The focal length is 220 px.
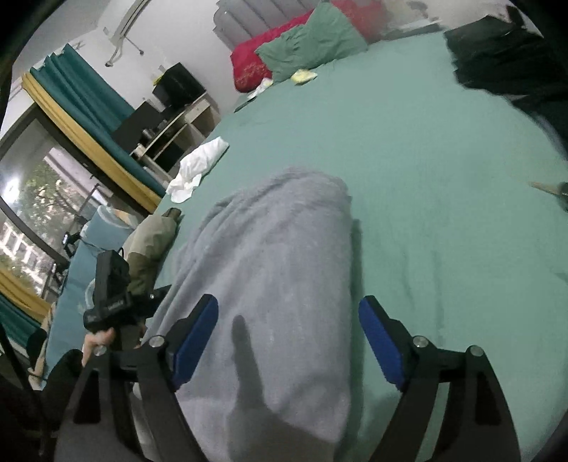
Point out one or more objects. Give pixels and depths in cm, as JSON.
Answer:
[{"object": "olive garment", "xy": [152, 242], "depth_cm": 43.4}, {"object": "bed", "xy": [443, 171], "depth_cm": 20.4}, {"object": "white cloth", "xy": [197, 167], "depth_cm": 63.0}]

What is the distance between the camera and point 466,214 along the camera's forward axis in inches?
6.43

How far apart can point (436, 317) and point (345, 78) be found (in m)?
0.734

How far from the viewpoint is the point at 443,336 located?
12.4 centimetres

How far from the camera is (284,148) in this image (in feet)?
1.534

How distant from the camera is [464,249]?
149mm

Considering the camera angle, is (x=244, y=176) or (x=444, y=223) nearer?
(x=444, y=223)

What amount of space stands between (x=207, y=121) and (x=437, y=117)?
2050 mm

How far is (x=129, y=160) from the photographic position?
4.085ft

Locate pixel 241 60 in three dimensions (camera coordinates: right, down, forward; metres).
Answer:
(-0.312, -1.214, 1.091)

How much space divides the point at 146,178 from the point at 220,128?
80.8 centimetres

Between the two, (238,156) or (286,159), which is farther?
(238,156)

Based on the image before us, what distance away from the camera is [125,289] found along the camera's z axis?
0.216 meters

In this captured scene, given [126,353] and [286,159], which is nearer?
[126,353]

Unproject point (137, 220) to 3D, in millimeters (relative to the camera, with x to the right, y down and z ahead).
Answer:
(-833, -92, 994)

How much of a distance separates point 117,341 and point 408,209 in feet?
1.219

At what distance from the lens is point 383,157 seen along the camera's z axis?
27.9 cm

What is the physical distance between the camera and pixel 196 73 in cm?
150.7
